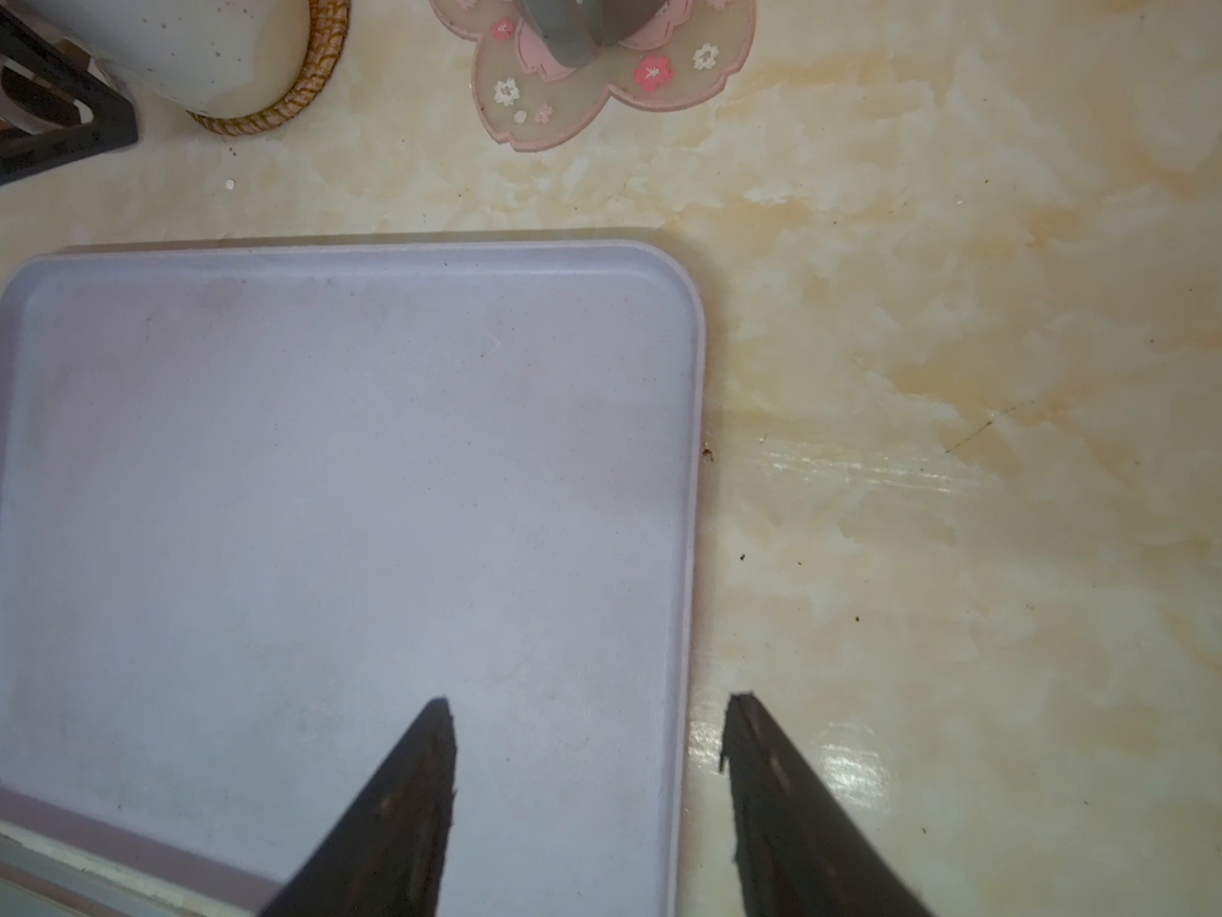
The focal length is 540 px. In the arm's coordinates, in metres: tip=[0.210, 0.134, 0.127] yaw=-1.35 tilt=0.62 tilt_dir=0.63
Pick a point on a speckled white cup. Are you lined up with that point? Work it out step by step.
Speckled white cup: pixel (187, 35)
Going straight down, the gripper lands at: (666, 591)
Offset right in the image ~ -0.178 m
Offset up in the image ~ 0.203 m
Image right, in the arm's axes = (cos(yaw), sin(yaw)) = (cos(-1.35), sin(-1.35)) = (0.219, -0.976)
Image up, in the arm's axes = (-sin(yaw), cos(yaw)) = (0.976, 0.219)
Move = offset right * image right + offset up * image up = -0.178 * (0.219, -0.976) + 0.203 * (0.976, 0.219) = (0.159, 0.218) m
Goal = tip + move = (0.210, 0.134) + (0.159, 0.218) = (0.369, 0.352) m
Length of the move = sqrt(0.159**2 + 0.218**2) = 0.270 m
Lined up (within 0.02 m)? 0.270 >= 0.02, so no
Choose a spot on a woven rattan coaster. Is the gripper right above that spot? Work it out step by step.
Woven rattan coaster: pixel (311, 70)
Going straight down, the gripper lands at: (666, 591)
Offset right in the image ~ -0.165 m
Offset up in the image ~ 0.221 m
Image right, in the arm's axes = (cos(yaw), sin(yaw)) = (cos(-1.35), sin(-1.35)) = (0.219, -0.976)
Image up, in the arm's axes = (-sin(yaw), cos(yaw)) = (0.976, 0.219)
Move = offset right * image right + offset up * image up = -0.165 * (0.219, -0.976) + 0.221 * (0.976, 0.219) = (0.180, 0.209) m
Goal = tip + move = (0.210, 0.134) + (0.180, 0.209) = (0.390, 0.343) m
Length of the move = sqrt(0.180**2 + 0.209**2) = 0.276 m
Lined up (within 0.02 m)? 0.276 >= 0.02, so no
